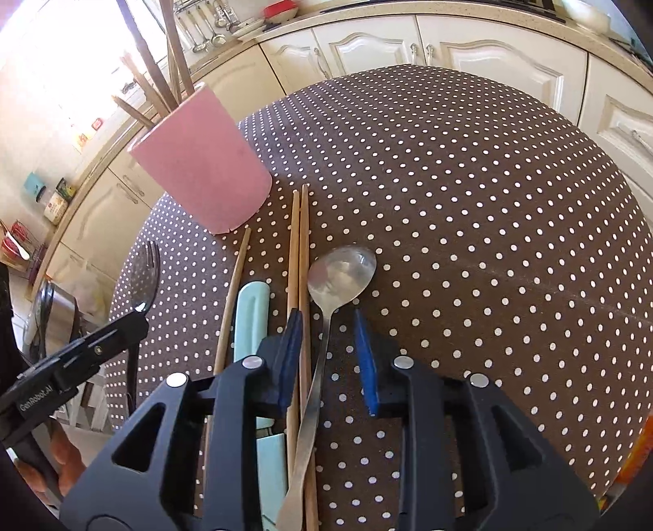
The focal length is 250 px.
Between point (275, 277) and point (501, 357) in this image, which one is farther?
point (275, 277)

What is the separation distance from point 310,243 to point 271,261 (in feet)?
0.10

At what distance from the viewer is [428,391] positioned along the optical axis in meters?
0.06

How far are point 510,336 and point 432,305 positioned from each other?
46 mm

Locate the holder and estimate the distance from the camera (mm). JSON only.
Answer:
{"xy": [204, 171], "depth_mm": 157}

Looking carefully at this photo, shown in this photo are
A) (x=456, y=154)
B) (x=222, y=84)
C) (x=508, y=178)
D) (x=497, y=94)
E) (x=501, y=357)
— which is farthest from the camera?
(x=222, y=84)

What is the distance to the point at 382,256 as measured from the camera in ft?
0.47

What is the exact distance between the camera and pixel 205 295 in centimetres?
17.9

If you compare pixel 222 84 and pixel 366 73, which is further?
pixel 222 84

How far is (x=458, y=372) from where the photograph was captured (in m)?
0.10

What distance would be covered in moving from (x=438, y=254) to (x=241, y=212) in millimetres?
151

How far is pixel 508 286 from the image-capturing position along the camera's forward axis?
107 millimetres

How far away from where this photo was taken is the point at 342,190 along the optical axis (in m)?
0.18

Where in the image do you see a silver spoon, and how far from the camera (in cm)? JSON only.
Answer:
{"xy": [341, 272], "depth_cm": 14.3}

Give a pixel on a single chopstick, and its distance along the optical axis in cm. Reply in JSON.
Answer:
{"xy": [235, 286], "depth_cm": 16.7}

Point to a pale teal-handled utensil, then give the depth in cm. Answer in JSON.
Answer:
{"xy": [251, 309], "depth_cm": 14.5}

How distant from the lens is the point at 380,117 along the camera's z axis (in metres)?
0.22

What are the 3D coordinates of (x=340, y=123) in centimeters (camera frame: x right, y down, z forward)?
(1.3, -13.2, 23.5)

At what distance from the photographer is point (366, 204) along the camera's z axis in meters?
0.17

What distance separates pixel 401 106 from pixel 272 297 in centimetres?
21.9

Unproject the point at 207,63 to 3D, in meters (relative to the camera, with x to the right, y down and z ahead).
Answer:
(-0.539, -0.841, 0.797)
